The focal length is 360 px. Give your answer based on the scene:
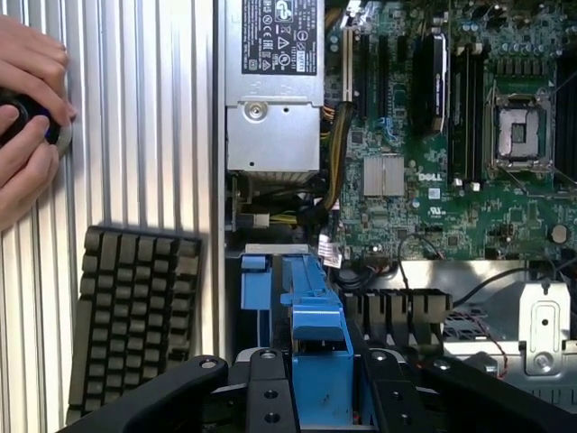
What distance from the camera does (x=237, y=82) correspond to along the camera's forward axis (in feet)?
0.78

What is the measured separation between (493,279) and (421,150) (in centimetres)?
15.6

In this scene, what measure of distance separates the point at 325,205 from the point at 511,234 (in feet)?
0.74

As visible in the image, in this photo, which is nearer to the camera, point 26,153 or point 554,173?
point 26,153

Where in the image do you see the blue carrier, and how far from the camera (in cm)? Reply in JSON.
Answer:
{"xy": [315, 320], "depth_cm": 12.1}

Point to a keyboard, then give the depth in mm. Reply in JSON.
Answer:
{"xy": [136, 307], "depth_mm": 376}

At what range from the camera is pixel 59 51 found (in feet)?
1.18

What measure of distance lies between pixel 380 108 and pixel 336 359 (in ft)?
1.07

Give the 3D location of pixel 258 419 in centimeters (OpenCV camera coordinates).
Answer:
(-0.6, 4.2, 7.4)

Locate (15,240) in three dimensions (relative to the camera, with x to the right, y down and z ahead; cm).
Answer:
(-31.2, 2.3, 40.2)

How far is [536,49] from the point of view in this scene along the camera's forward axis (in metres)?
0.39

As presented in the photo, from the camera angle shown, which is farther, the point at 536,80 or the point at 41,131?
the point at 536,80

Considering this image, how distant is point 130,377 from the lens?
0.38 m

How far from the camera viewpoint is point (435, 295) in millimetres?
324

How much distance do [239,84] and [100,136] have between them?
0.802 feet

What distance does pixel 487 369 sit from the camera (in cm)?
26.1

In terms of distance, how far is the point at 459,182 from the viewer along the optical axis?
14.86 inches

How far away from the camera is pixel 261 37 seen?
23.6 cm
